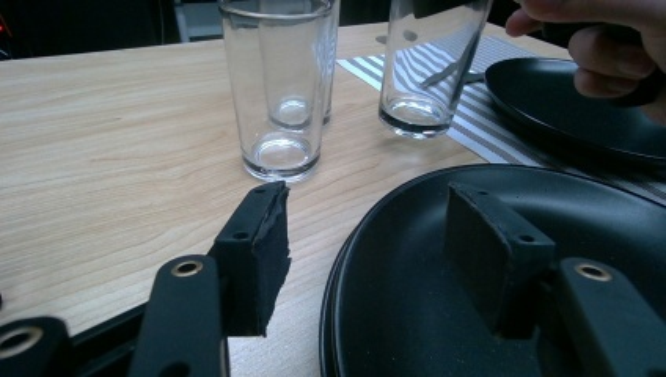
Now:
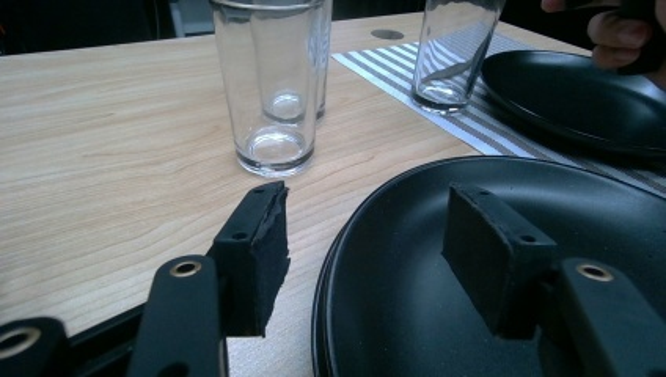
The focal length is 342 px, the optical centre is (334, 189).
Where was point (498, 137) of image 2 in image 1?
[504, 145]
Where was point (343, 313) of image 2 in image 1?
[351, 321]
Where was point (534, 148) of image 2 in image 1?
[541, 157]
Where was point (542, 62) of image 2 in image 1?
[548, 69]
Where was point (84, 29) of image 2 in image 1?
[89, 32]
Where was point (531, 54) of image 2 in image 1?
[537, 61]
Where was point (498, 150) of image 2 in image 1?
[504, 158]
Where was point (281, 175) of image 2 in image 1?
[287, 181]
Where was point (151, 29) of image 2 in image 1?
[156, 33]
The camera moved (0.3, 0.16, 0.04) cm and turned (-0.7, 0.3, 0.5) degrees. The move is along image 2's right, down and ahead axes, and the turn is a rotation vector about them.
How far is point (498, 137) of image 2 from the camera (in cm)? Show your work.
In image 1: (504, 145)
Lens distortion: small
Corrected for the turn = (504, 145) rotated by (0.7, -0.3, -0.5) degrees = (502, 139)
Shift in x = 502 − 498 = 4 px, too small to triangulate
Estimated depth ≈ 29.7 cm
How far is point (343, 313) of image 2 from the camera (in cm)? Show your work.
In image 1: (351, 321)
Lens distortion: small
Corrected for the turn = (351, 321) rotated by (0.7, -0.3, -0.5) degrees = (350, 316)
Shift in x = 350 − 343 = 7 px, too small to triangulate
Estimated depth ≈ 13.0 cm
